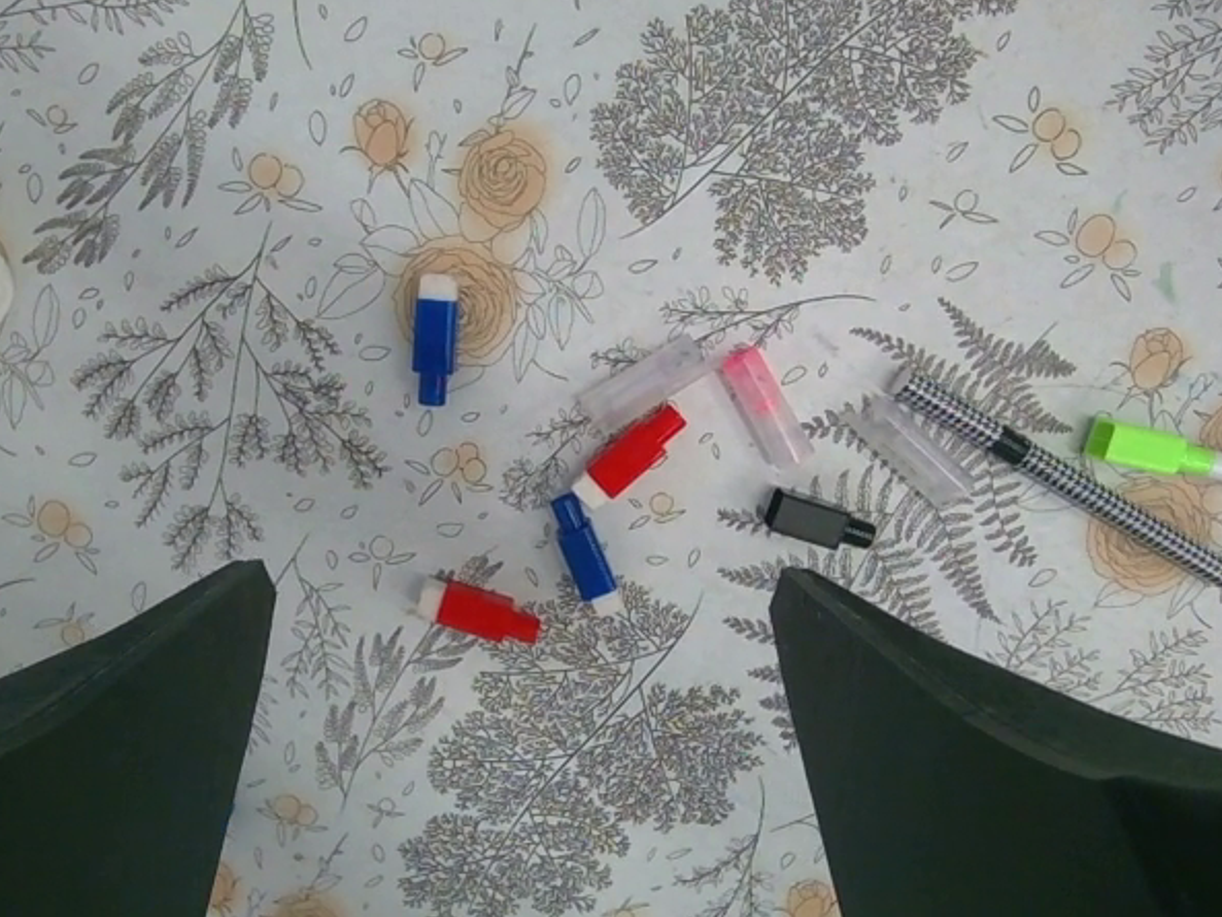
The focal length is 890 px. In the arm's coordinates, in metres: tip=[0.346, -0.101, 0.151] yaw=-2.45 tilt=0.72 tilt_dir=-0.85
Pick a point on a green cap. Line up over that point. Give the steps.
Green cap: at (1136, 448)
Where the gripper would land: (542, 459)
Error right in the picture ≈ 0.183 m
Error up in the picture ≈ 0.007 m
Picture right, in the arm's axes = (cos(yaw), sin(yaw)) = (cos(-2.45), sin(-2.45)) = (-0.770, -0.638)
Picture up, in the arm's axes = (-sin(yaw), cos(yaw)) = (0.638, -0.770)
Move = error right × picture right + error up × picture up = 0.183 × (-0.770, -0.638) + 0.007 × (0.638, -0.770) = (-0.136, -0.122) m
Goal = tip + move = (0.346, -0.101) + (-0.136, -0.122) = (0.210, -0.223) m
Length of the move = √((-0.136)² + (-0.122)²) = 0.183 m
Lined up before moving (within 0.02 m)? 0.183 ≥ 0.02, so no
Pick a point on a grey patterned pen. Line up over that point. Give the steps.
Grey patterned pen: at (918, 392)
Where the gripper would land: (542, 459)
Error right in the picture ≈ 0.119 m
Error up in the picture ≈ 0.023 m
Picture right, in the arm's axes = (cos(yaw), sin(yaw)) = (cos(-2.45), sin(-2.45)) = (-0.770, -0.638)
Picture up, in the arm's axes = (-sin(yaw), cos(yaw)) = (0.638, -0.770)
Move = error right × picture right + error up × picture up = 0.119 × (-0.770, -0.638) + 0.023 × (0.638, -0.770) = (-0.077, -0.094) m
Goal = tip + move = (0.346, -0.101) + (-0.077, -0.094) = (0.269, -0.195) m
Length of the move = √((-0.077)² + (-0.094)²) = 0.122 m
Lined up before moving (within 0.02 m)? 0.122 ≥ 0.02, so no
